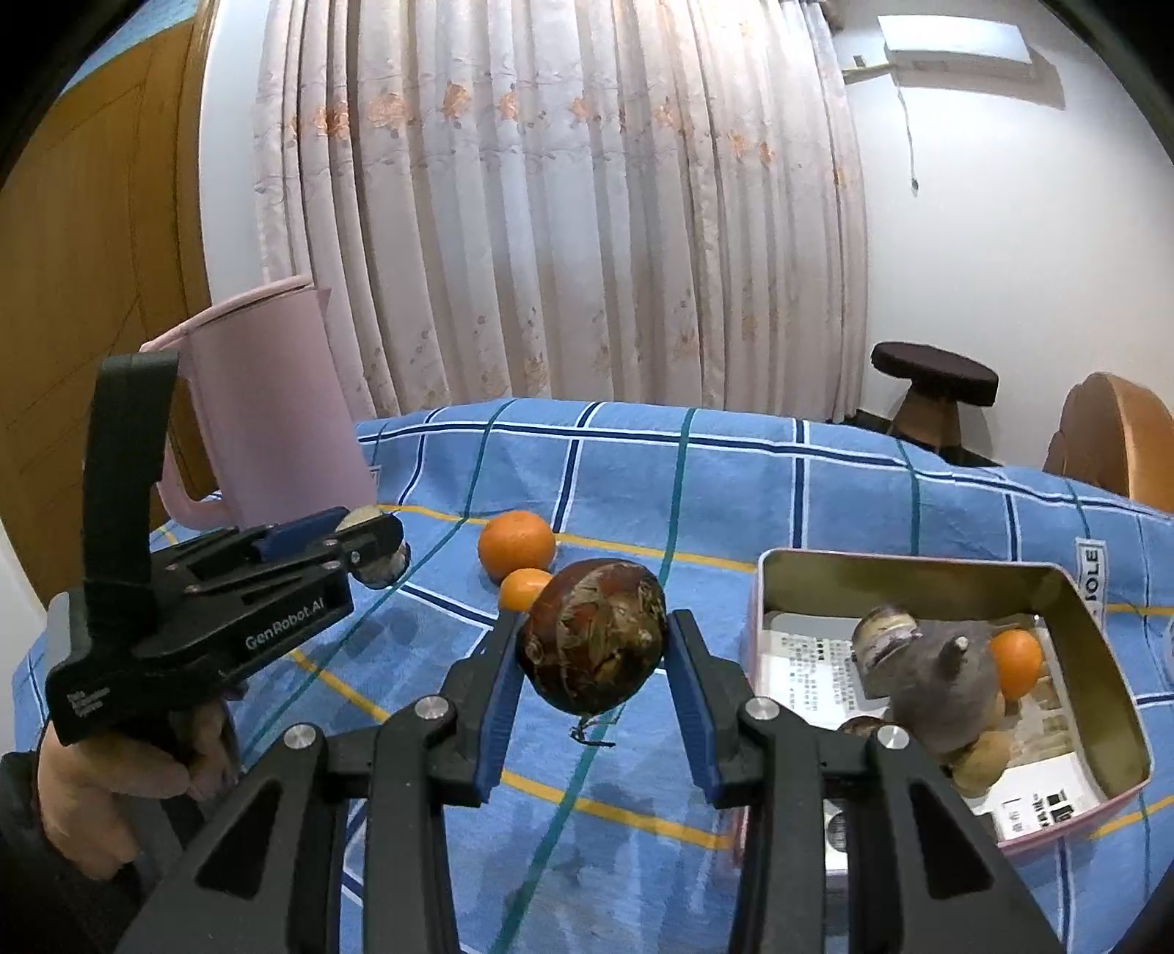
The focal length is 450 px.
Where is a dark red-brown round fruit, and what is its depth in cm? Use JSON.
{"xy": [593, 634], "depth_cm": 10.0}
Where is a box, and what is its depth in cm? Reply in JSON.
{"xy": [821, 597], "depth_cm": 20.8}
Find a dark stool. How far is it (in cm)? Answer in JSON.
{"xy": [943, 379], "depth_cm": 131.1}
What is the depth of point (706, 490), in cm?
27.7
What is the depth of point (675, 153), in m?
0.96
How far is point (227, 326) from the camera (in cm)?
22.1
